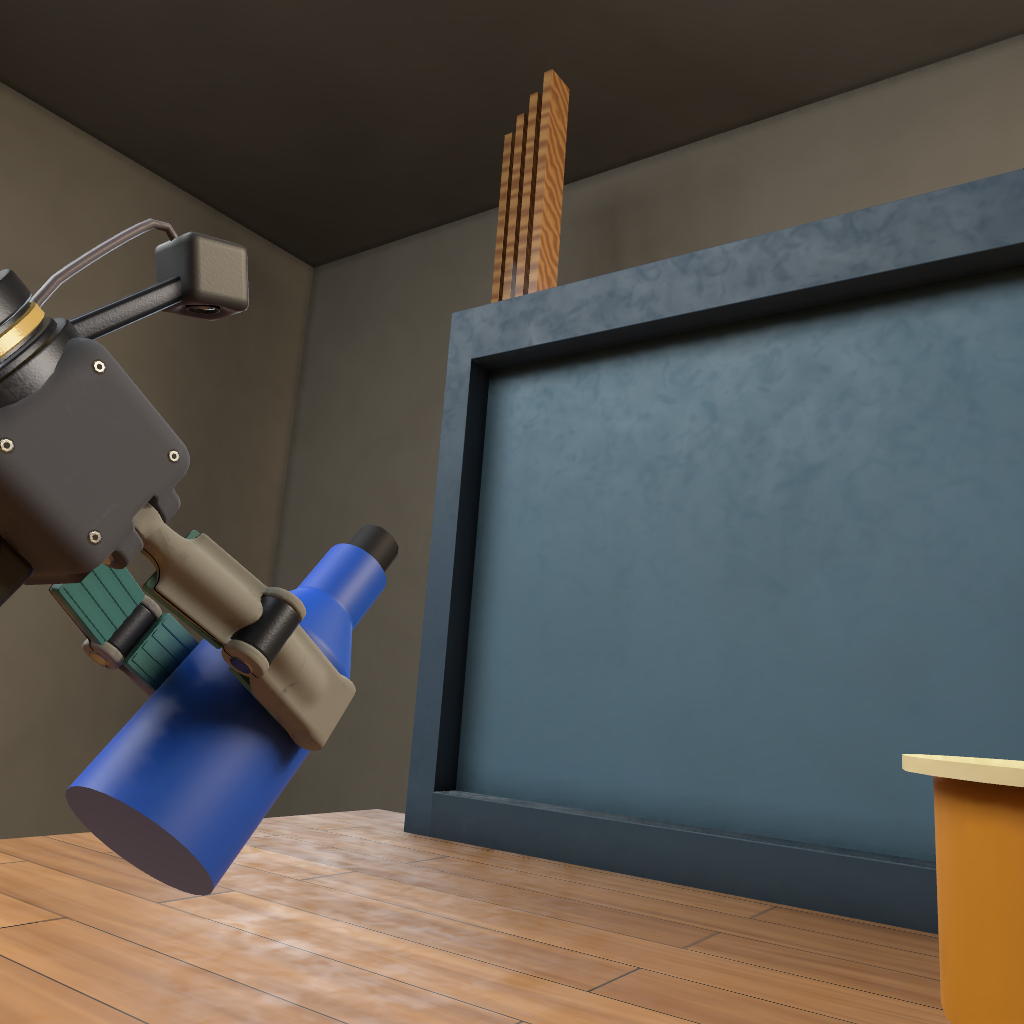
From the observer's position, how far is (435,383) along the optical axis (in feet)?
11.447

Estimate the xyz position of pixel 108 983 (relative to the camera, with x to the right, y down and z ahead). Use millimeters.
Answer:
(-252, 294, 536)

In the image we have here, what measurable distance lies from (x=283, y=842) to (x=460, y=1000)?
0.583m

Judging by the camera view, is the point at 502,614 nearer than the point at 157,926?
No

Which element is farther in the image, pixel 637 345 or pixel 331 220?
pixel 331 220

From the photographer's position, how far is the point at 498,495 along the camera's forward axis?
132.1 centimetres

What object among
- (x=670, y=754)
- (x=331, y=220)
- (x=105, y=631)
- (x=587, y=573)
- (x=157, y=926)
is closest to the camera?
(x=105, y=631)

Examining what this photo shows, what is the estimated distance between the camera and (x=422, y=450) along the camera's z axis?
3448mm

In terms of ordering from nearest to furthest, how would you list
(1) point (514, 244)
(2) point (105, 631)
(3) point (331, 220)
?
(2) point (105, 631), (1) point (514, 244), (3) point (331, 220)

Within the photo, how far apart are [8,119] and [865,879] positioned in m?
3.457

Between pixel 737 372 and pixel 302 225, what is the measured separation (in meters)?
3.076

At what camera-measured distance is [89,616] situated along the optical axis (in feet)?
0.961

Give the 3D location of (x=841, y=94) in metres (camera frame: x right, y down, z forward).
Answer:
(1.052, -1.333, 2.742)

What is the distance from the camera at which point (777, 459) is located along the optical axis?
1.080 metres

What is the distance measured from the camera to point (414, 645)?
3247 mm

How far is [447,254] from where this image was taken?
142.37 inches

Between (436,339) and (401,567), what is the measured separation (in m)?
0.953

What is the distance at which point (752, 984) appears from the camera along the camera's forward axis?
630mm

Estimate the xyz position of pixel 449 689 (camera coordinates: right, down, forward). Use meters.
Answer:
(-0.091, 0.258, 1.250)

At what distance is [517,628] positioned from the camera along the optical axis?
1.247m

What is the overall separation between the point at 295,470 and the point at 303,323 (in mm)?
723

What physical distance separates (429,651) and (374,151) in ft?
8.250

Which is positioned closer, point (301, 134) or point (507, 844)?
point (507, 844)
